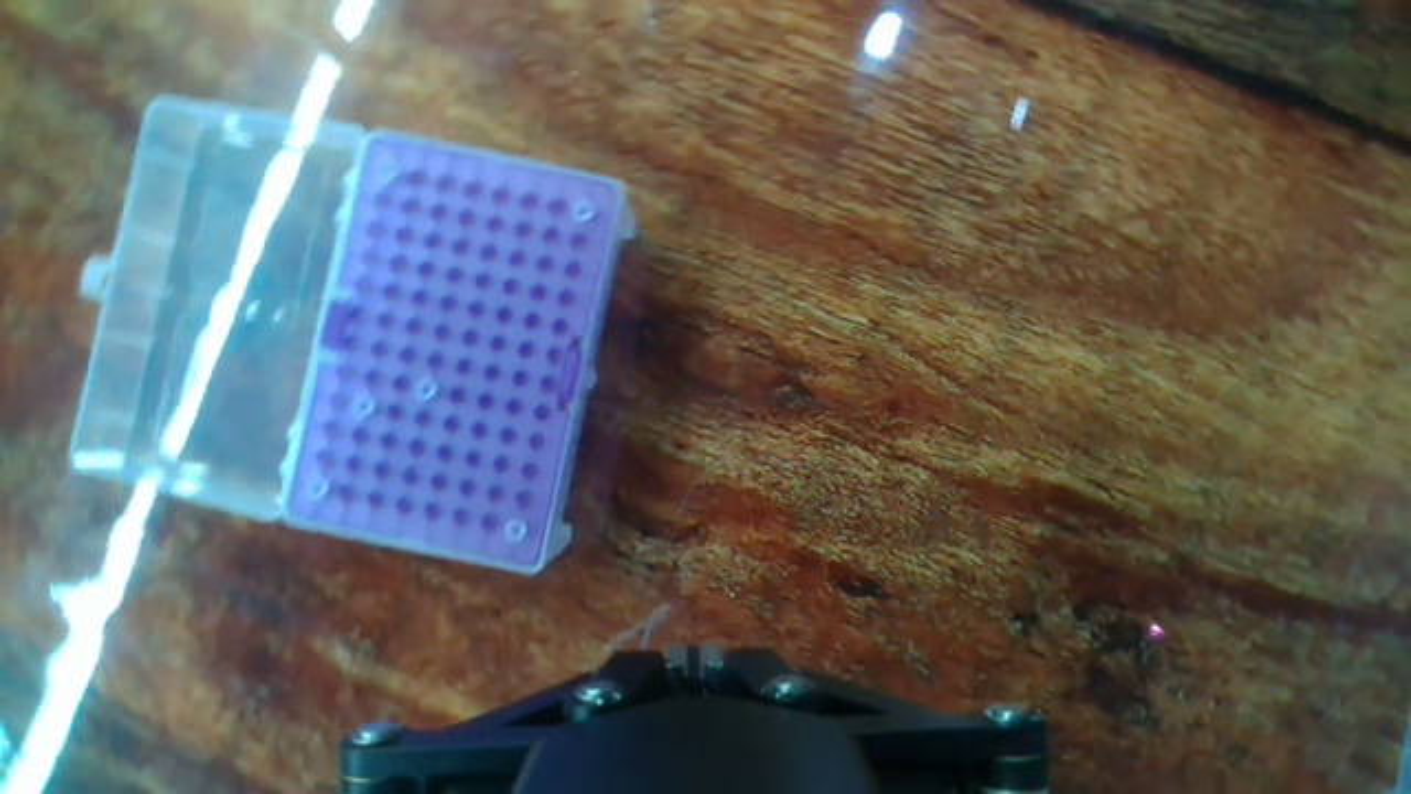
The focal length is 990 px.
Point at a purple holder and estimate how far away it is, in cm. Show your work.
Position in the image: (433, 437)
Opposite edges: (416, 549), (500, 154)
Span in the image = √((500 − 416)² + (549 − 154)²) = 404 px
Real span ≈ 12.3 cm
Depth = focal length × real span / span in the image = 990 × 12.3 / 404 = 30.1 cm
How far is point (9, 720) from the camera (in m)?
0.353
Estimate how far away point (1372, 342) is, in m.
0.334
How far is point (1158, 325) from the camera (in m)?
0.338
